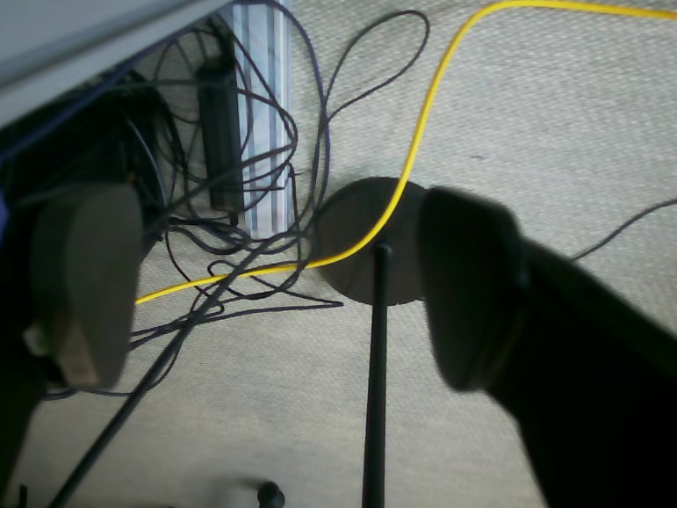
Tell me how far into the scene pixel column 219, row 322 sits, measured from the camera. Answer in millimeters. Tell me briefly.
Pixel column 219, row 322 sits 947 millimeters from the camera.

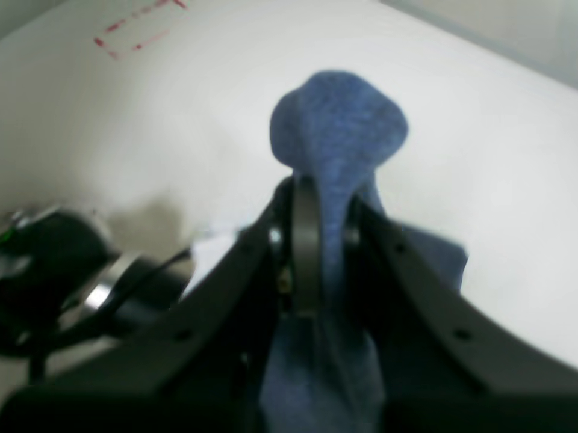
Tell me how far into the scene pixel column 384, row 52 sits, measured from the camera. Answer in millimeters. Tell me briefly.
Pixel column 384, row 52 sits 468 millimeters from the camera.

